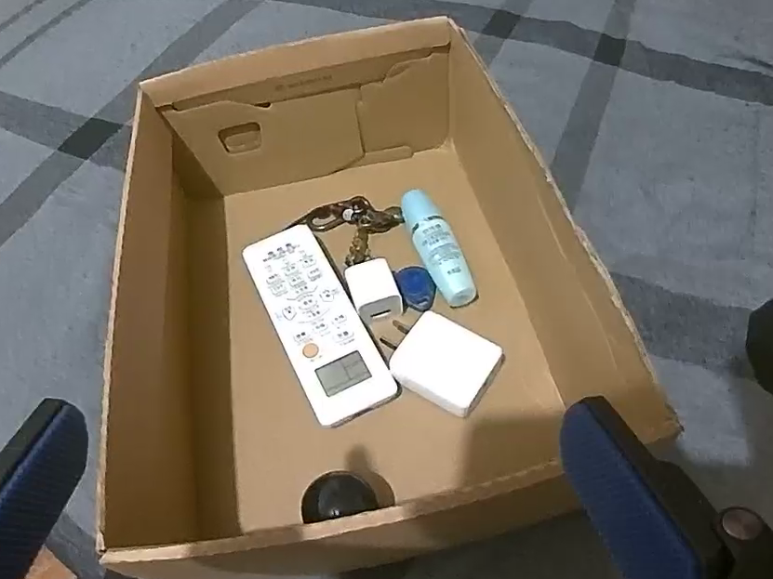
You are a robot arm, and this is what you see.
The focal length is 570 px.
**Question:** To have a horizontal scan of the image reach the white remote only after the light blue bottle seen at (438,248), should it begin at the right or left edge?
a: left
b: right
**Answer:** b

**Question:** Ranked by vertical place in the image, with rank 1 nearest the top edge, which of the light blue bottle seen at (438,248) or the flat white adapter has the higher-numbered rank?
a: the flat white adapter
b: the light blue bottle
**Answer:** a

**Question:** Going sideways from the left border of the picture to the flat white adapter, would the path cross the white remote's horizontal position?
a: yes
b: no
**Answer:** a

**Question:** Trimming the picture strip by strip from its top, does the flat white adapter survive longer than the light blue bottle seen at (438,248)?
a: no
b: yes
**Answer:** b

